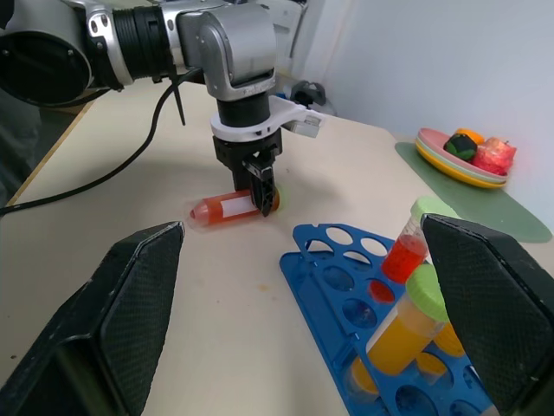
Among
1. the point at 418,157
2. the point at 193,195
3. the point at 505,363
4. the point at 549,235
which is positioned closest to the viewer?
the point at 505,363

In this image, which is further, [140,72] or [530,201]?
[530,201]

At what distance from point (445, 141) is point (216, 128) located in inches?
24.39

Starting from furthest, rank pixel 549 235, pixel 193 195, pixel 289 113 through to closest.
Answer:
pixel 549 235 > pixel 193 195 > pixel 289 113

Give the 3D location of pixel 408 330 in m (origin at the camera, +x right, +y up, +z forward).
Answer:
(0.078, -0.071, 0.195)

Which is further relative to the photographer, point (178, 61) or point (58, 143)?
point (58, 143)

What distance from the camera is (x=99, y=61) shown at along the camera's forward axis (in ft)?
0.882

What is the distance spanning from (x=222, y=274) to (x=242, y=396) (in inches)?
4.33

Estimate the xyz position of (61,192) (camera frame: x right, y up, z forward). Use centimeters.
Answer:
(-21.3, 1.5, 34.3)

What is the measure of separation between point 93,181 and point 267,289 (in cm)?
21.8

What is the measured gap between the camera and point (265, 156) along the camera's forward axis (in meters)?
0.334

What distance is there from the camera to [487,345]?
2.80 inches

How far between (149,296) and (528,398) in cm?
7.5

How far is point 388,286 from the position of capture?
28.8cm

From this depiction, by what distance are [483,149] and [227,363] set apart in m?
0.662

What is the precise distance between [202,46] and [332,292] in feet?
0.702

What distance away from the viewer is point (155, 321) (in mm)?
76

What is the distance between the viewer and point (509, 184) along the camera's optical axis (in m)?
0.680

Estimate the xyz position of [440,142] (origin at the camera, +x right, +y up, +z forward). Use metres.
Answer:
(0.364, 0.141, 0.738)

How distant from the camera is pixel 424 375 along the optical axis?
23.0 centimetres

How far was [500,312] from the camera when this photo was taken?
6.7 cm

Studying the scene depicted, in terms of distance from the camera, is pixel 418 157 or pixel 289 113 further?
pixel 418 157

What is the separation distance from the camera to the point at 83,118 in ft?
1.563
